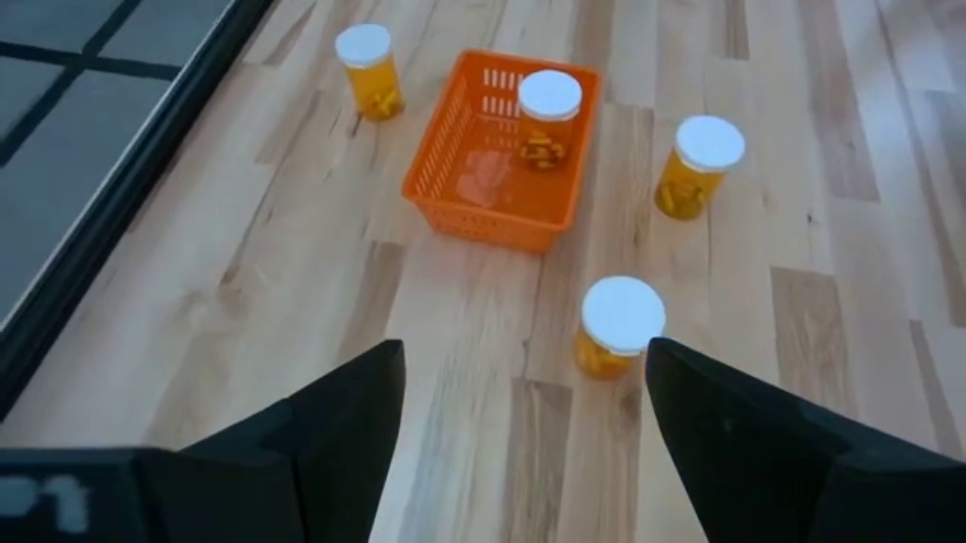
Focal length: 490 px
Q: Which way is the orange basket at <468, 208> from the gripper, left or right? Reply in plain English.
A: Relative to my fingers, the orange basket at <468, 208> is on my left.
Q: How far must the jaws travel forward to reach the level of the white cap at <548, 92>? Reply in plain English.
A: In the pointing direction, the distance still to close between the jaws and the white cap at <548, 92> is 0.276 m.
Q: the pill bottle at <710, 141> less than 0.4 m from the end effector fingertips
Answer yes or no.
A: yes
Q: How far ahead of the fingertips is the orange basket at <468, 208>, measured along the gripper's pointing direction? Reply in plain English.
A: Measured along the approach axis, the fingertips are short of the orange basket at <468, 208> by 0.218 m.
